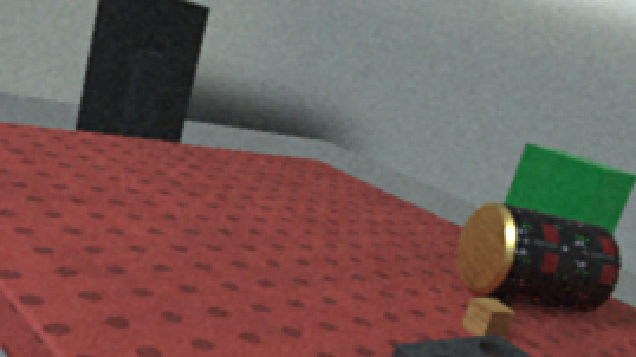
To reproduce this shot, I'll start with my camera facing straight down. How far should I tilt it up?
~79°
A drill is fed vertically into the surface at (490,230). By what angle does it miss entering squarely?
~90°
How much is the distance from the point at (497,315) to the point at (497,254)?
~7.8 centimetres
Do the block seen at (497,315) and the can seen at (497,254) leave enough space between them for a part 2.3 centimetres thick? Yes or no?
Yes
